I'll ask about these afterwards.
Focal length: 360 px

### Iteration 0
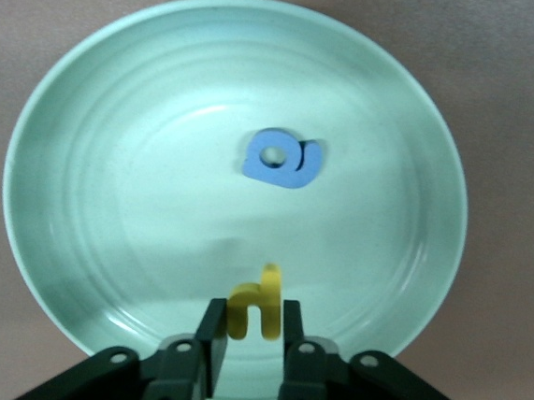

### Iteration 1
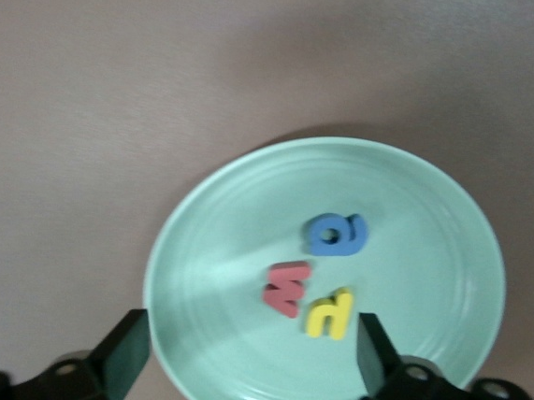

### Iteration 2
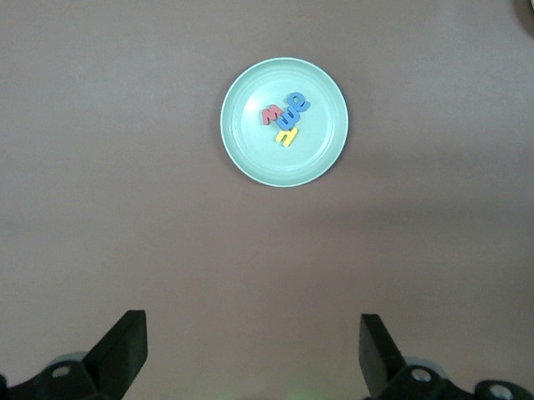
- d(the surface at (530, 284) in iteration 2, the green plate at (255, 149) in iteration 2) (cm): 55.9
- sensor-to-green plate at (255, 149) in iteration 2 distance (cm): 59.3
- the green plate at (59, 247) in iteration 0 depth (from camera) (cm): 17.6
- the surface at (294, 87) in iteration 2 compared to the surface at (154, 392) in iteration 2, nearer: surface at (294, 87) in iteration 2
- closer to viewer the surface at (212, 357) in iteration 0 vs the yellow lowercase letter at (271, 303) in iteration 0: surface at (212, 357) in iteration 0
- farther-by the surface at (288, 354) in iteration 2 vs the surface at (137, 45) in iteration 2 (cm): 12.0
